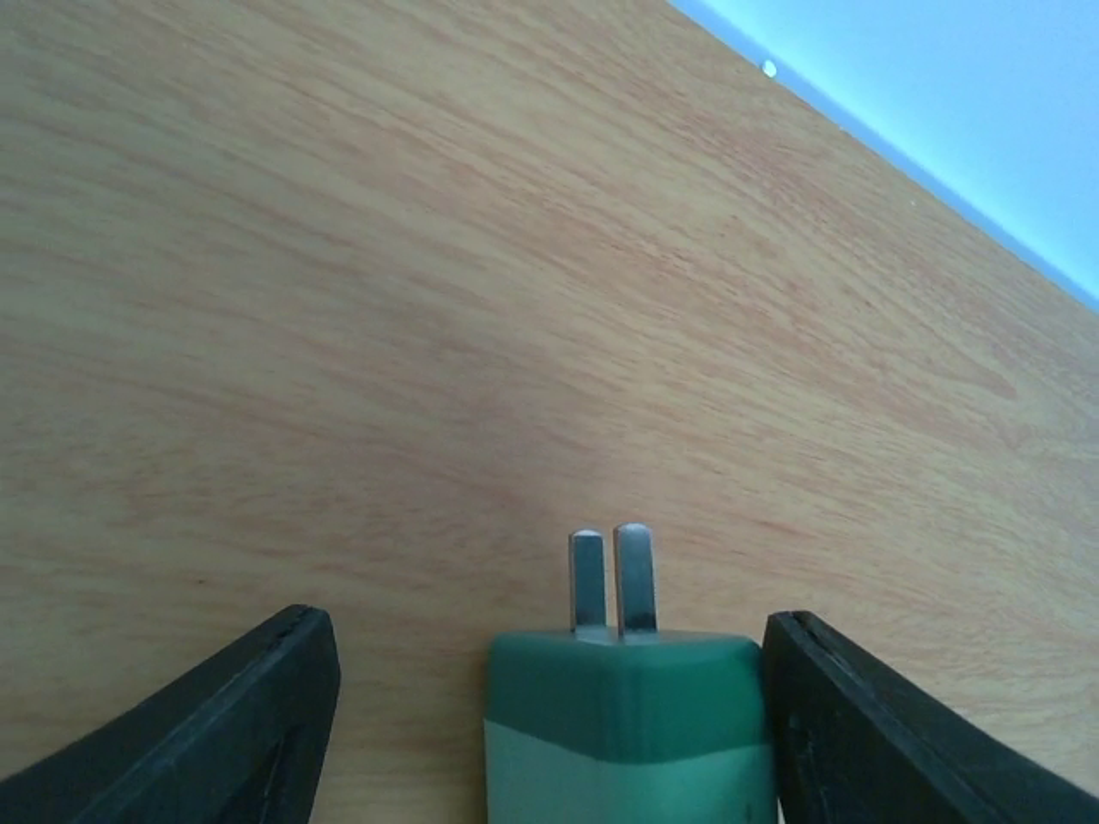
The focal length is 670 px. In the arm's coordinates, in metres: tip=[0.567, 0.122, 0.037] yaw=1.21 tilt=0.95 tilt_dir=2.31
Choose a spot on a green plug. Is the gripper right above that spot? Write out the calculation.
Green plug: pixel (627, 721)
Where the gripper would land: (548, 644)
Error right in the image: about 0.000 m
Error up in the image: about -0.009 m
Image right, in the arm's axes = (cos(yaw), sin(yaw)) = (cos(1.21), sin(1.21)) = (0.353, 0.936)
Image up, in the arm's axes = (-sin(yaw), cos(yaw)) = (-0.936, 0.353)
Move = error right * image right + error up * image up = 0.000 * (0.353, 0.936) + (-0.009) * (-0.936, 0.353) = (0.008, -0.003) m
Goal = tip + move = (0.567, 0.122) + (0.008, -0.003) = (0.575, 0.119) m
Length of the move = sqrt(0.008^2 + (-0.003)^2) = 0.009 m
Lined up (within 0.02 m)? 0.009 < 0.02, so yes
